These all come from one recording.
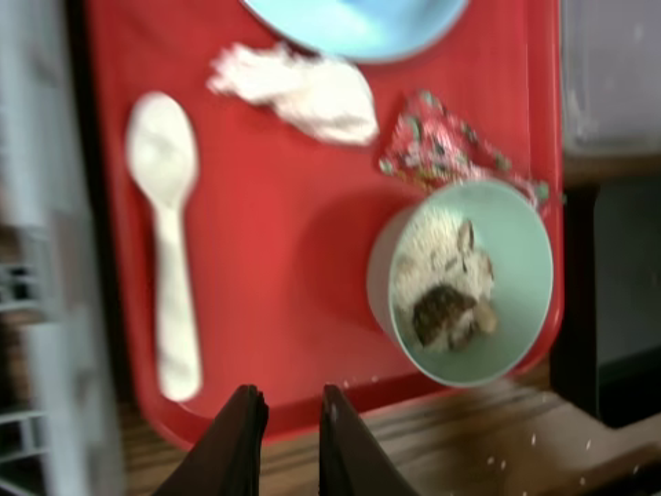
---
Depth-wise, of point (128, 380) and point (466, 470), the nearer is point (128, 380).
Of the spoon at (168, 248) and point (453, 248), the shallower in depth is the spoon at (168, 248).
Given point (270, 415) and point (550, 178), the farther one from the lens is point (550, 178).
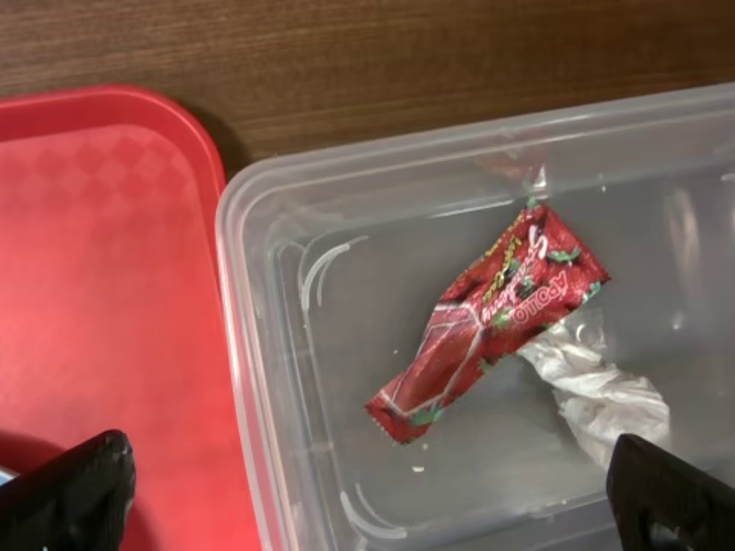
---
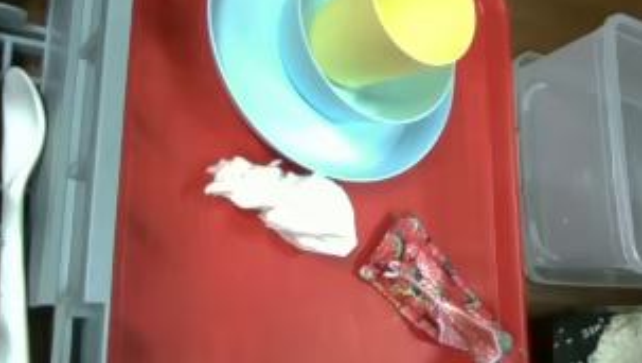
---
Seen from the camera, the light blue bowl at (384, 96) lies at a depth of 418 mm.
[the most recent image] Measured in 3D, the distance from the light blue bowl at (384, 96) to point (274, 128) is 69 mm.
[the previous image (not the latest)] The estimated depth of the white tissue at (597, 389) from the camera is 236 mm.
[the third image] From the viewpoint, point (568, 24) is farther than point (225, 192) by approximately 216 mm.
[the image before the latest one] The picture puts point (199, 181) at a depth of 240 mm.
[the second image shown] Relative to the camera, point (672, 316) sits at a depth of 273 mm.
